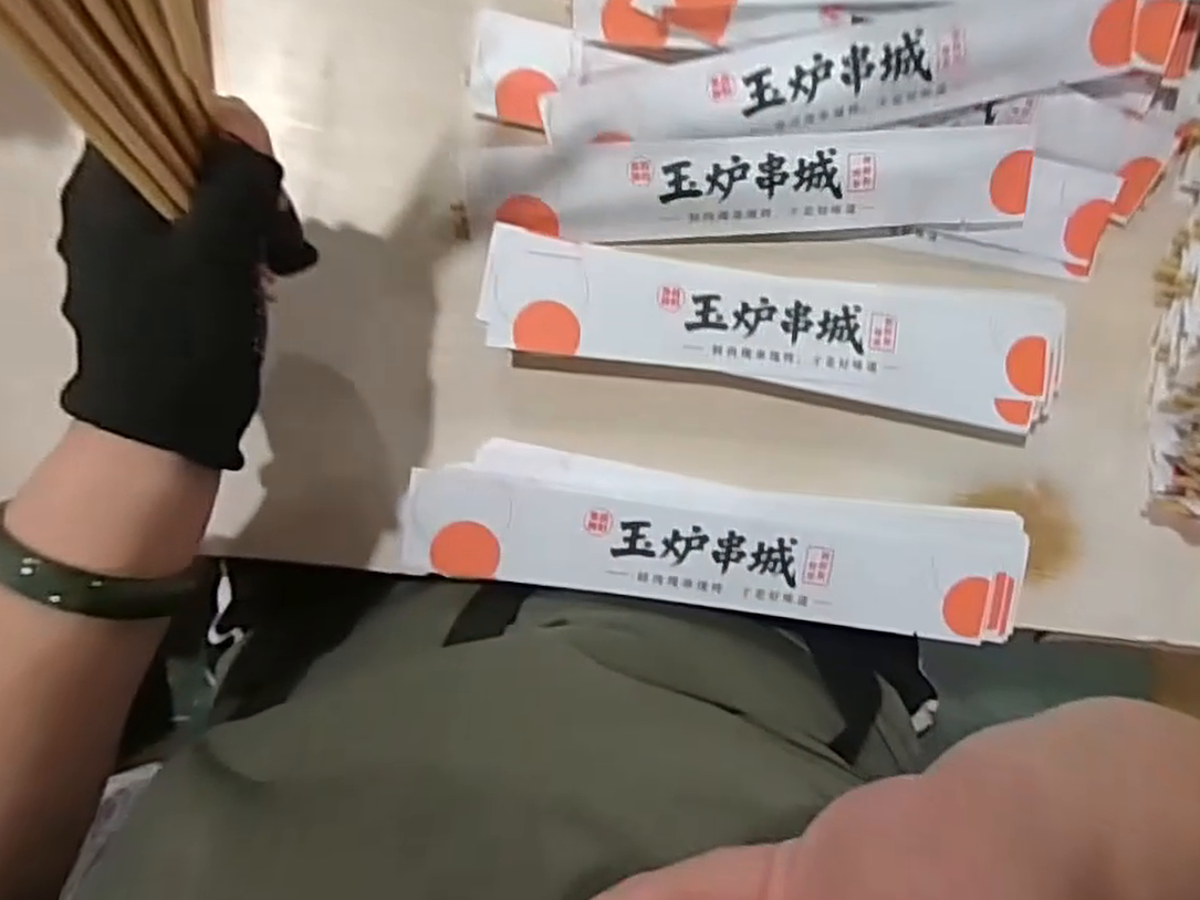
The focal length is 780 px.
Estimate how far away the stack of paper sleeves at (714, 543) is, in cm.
38.7
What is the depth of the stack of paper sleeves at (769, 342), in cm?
39.1
